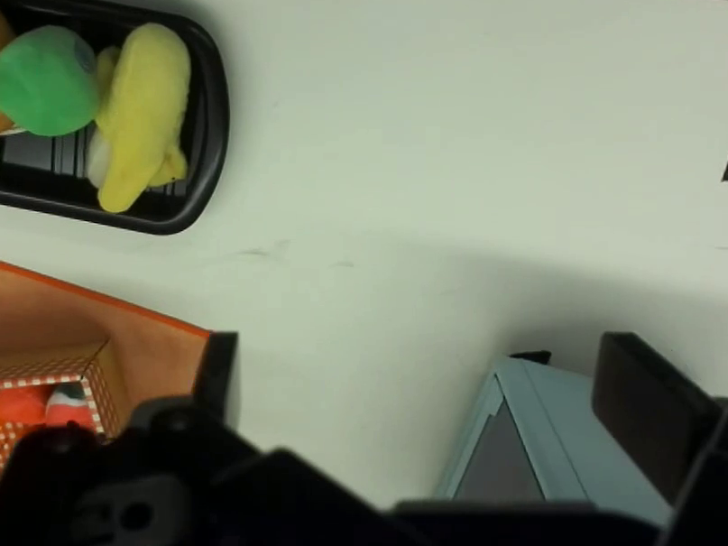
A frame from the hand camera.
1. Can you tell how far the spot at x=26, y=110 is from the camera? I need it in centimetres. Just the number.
38.1
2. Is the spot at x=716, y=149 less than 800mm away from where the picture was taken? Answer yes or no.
Yes.
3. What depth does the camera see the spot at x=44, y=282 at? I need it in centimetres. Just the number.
51.0
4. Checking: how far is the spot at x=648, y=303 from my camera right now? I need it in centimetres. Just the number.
53.2
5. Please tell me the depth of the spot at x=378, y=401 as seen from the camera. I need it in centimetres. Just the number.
55.9
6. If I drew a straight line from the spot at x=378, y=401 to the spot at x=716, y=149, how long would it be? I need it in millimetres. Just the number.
308
